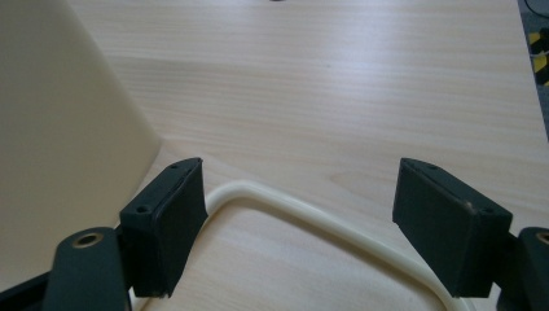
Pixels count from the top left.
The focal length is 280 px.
Q1. In three-dimensional space, how far apart are the spot at (162, 163) and the spot at (326, 227)? Answer in mm. Digits only.
A1. 139

Q2. Is the separation between the spot at (162, 163) and the camera under 100 millimetres? Yes or no?
A2. no

Q3. Which one is closer up, the spot at (84, 88) or the spot at (464, 71)?
A3. spot at (84, 88)

